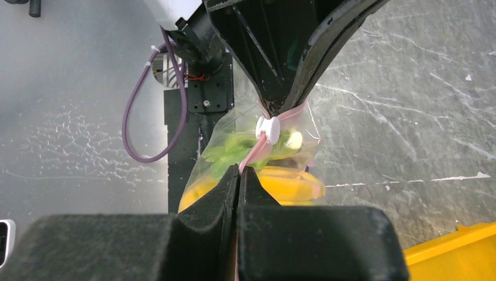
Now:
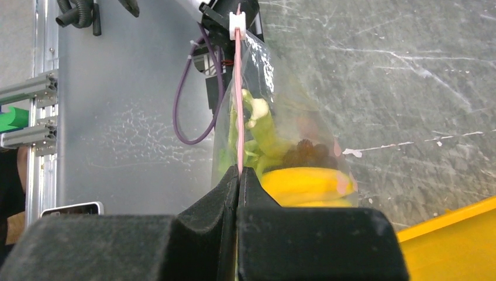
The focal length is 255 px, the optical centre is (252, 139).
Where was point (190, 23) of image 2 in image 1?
[152, 26]
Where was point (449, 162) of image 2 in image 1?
[394, 206]
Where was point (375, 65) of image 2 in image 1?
[338, 103]
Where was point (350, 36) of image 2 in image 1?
hidden
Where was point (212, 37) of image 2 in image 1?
[178, 50]
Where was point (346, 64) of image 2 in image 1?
[312, 98]
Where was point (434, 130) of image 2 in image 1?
[385, 174]
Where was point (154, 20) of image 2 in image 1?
[110, 14]
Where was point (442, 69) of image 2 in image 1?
[396, 118]
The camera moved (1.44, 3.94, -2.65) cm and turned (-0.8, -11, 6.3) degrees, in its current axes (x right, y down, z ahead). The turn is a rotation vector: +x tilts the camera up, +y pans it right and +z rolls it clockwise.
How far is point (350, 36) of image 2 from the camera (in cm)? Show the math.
In image 1: hidden, so can't triangulate
Estimated depth ≈ 46.4 cm
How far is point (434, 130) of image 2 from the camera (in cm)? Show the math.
In image 1: (385, 174)
Lens distortion: small
With the camera's turn undone = (385, 174) rotated by (0.8, 11, -6.3) degrees = (458, 155)
Parallax in y = 155 - 130 = 25 px
Pixels from centre = 155 - 139 = 16 px
Depth = (focal length × move down - pixels from centre × move ahead) / parallax = (255 × 3.94 - 16 × (-2.65)) / 25 = (1004.7 - (-42.4)) / 25 = 1047.1 / 25 = 41.9 cm
